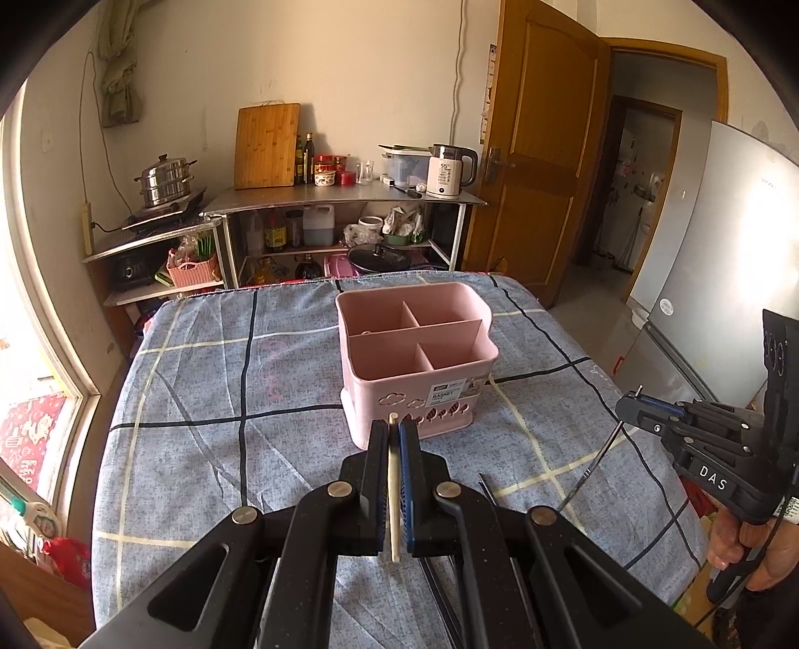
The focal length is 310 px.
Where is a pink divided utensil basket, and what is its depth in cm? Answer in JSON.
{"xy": [420, 354], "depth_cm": 30.3}
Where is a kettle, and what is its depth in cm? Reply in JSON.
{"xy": [445, 169], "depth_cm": 110.3}
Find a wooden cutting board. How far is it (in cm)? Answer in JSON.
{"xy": [267, 129], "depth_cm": 108.9}
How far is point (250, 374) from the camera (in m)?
0.382
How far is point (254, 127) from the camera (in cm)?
106.4
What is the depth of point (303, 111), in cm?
111.7
